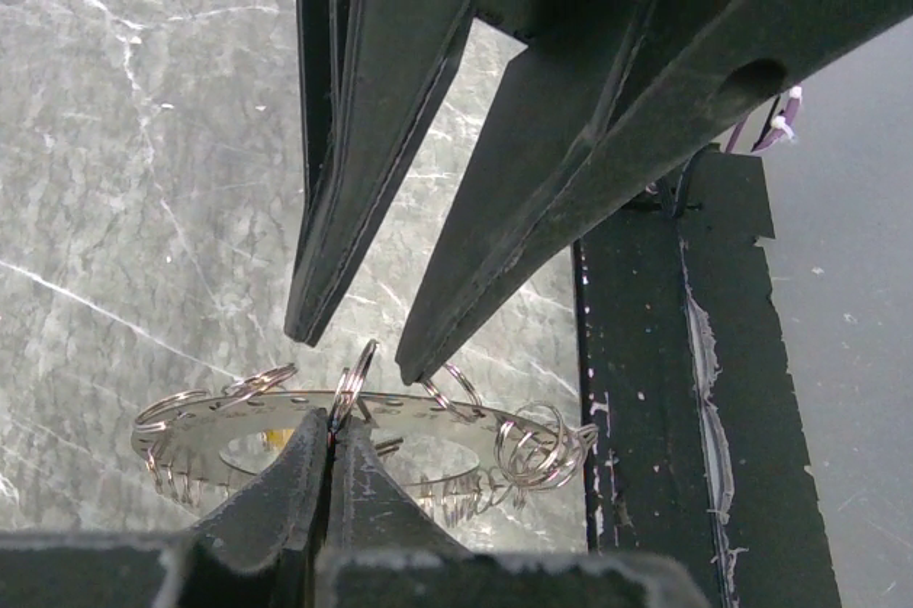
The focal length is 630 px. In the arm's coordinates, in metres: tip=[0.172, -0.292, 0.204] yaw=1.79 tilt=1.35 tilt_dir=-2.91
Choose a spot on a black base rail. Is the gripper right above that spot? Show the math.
Black base rail: at (678, 436)
Where the gripper would land: (362, 550)
Offset right in the image ≈ 0.171 m
Offset up in the image ≈ 0.061 m
Image right, in the arm's axes = (cos(yaw), sin(yaw)) = (cos(1.79), sin(1.79)) = (-0.217, 0.976)
Image up, in the arm's axes = (-sin(yaw), cos(yaw)) = (-0.976, -0.217)
Move = offset right * image right + offset up * image up = 0.171 * (-0.217, 0.976) + 0.061 * (-0.976, -0.217) = (-0.097, 0.154) m
Target = tip + move = (0.172, -0.292) + (-0.097, 0.154) = (0.075, -0.138) m
Distance to move = sqrt((-0.097)^2 + 0.154^2) = 0.182 m
Lined up (within 0.02 m)? 0.182 >= 0.02, so no
